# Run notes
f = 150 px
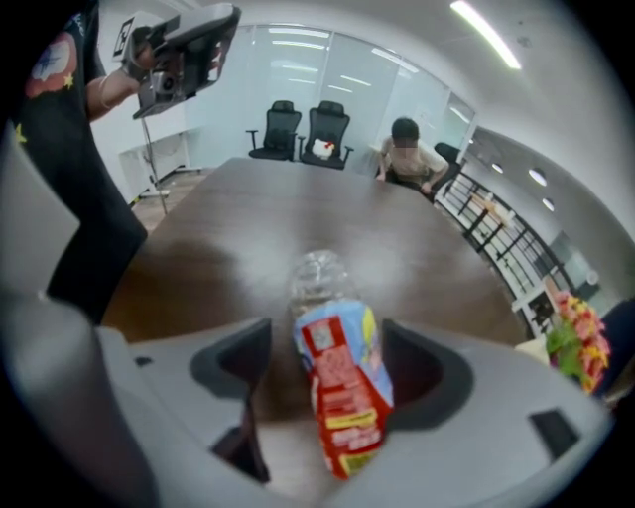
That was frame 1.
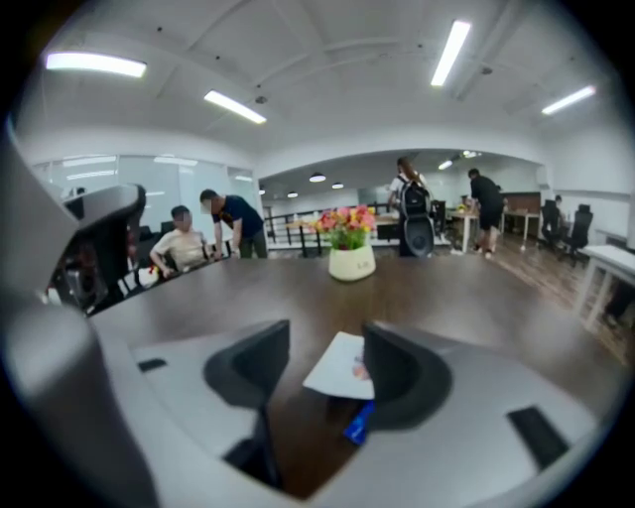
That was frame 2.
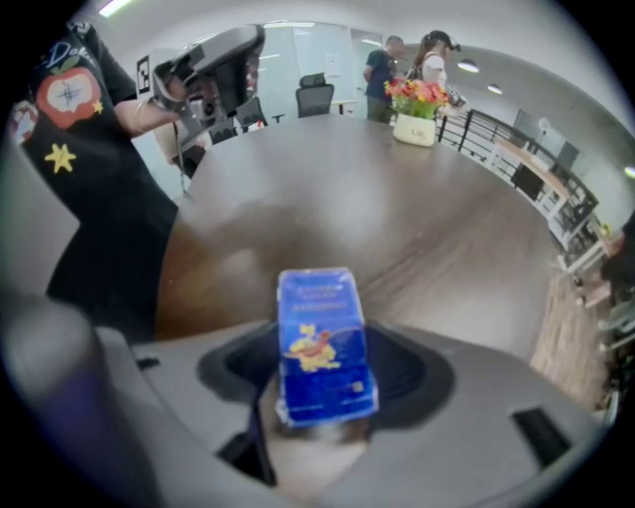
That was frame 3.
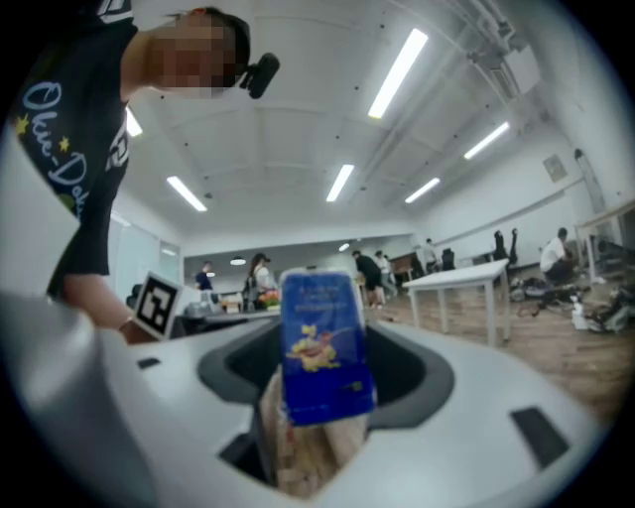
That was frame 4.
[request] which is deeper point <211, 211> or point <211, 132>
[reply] I'd go with point <211, 211>.
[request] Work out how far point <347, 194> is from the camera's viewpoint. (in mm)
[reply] It's about 4495 millimetres away.
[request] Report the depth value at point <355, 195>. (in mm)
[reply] Its depth is about 4486 millimetres.
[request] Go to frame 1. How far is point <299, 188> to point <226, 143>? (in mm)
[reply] roughly 2672 millimetres
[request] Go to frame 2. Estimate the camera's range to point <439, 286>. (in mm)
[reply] 284 millimetres, roughly.
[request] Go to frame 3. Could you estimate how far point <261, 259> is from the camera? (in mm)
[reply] I'd estimate 168 millimetres.
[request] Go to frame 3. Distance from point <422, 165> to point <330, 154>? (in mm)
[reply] Roughly 214 millimetres.
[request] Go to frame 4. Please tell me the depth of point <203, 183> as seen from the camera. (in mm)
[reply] 2893 millimetres.
